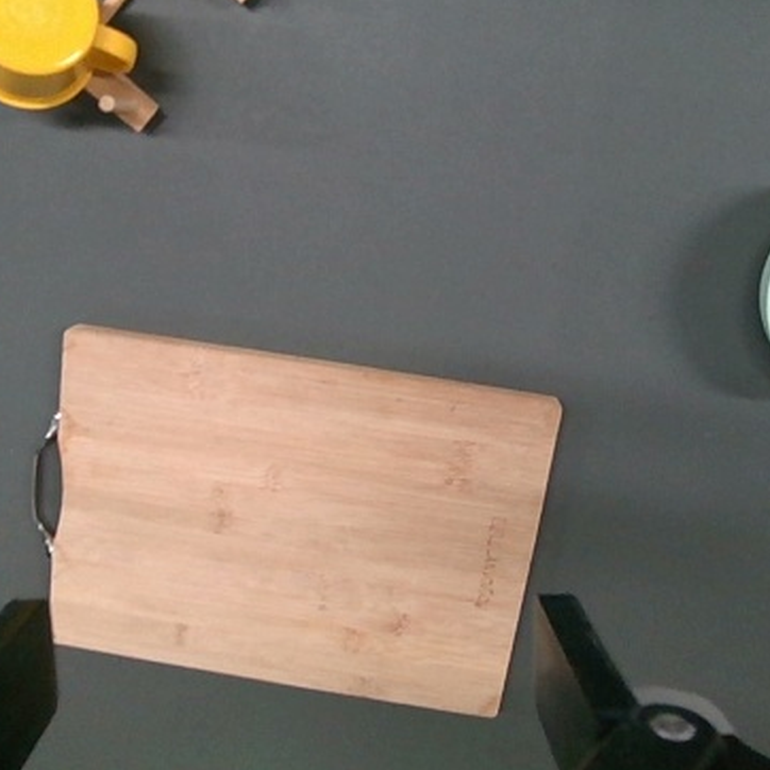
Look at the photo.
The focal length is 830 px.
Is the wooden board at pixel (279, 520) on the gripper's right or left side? left
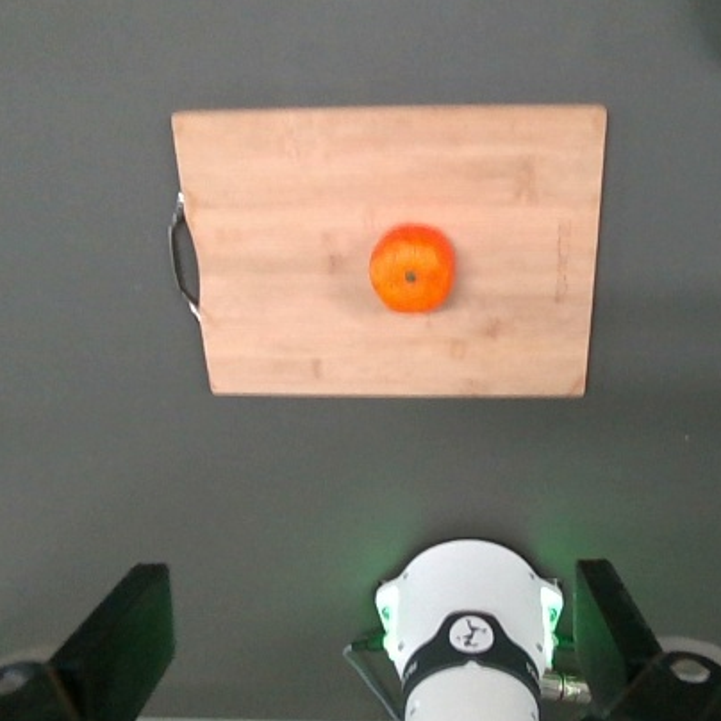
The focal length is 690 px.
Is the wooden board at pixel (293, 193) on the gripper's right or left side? left
